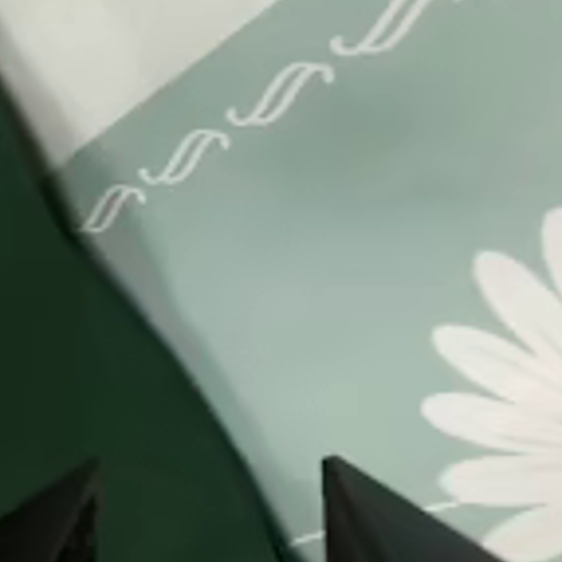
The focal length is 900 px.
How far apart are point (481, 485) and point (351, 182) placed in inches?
3.42

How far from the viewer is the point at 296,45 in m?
0.235

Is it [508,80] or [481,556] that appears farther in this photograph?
[508,80]

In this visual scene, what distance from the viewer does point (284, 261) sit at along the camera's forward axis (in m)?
0.258

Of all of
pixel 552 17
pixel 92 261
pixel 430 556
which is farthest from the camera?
pixel 92 261

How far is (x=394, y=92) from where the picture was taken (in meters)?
0.225

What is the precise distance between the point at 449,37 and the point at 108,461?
17.0 centimetres

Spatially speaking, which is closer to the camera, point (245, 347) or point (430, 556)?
point (430, 556)

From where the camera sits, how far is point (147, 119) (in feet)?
0.870

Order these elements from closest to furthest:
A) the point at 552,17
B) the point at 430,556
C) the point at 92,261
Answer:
the point at 430,556
the point at 552,17
the point at 92,261

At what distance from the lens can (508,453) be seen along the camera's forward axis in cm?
23.6

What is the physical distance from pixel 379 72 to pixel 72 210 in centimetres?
11.5

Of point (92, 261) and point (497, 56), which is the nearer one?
point (497, 56)

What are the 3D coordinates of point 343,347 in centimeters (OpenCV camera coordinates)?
(1.7, 1.9, 25.4)

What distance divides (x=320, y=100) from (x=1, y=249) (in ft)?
0.404

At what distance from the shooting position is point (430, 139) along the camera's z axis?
0.224m

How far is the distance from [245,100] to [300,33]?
0.024 m

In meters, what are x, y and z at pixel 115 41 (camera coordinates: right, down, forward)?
(-0.048, -0.070, 0.262)

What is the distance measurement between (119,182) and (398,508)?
151mm

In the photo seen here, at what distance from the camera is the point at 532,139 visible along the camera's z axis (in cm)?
21.3

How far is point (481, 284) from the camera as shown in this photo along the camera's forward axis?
0.229 m

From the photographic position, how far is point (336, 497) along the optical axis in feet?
0.590

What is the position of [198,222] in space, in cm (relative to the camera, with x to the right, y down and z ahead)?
(-2.5, -1.8, 26.7)
